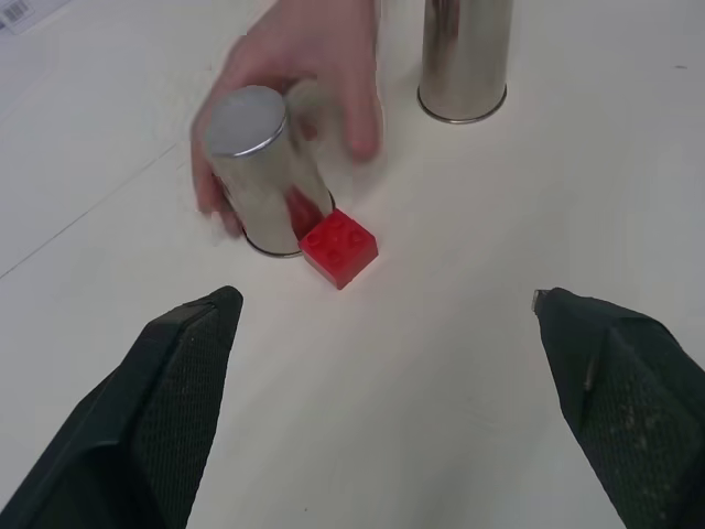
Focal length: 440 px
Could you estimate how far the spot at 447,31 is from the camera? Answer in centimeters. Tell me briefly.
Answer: It's roughly 24.3 centimetres from the lens.
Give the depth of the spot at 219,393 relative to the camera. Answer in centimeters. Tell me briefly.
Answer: 8.7 centimetres or so.
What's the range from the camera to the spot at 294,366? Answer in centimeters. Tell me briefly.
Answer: The depth is 23.3 centimetres.
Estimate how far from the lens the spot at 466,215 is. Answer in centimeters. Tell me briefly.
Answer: That's 25.6 centimetres.
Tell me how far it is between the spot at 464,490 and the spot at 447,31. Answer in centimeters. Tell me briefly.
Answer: Roughly 23.8 centimetres in a straight line.
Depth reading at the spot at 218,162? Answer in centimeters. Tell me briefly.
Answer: Its depth is about 20.6 centimetres.
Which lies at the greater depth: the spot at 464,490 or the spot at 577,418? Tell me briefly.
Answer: The spot at 464,490 is further away.
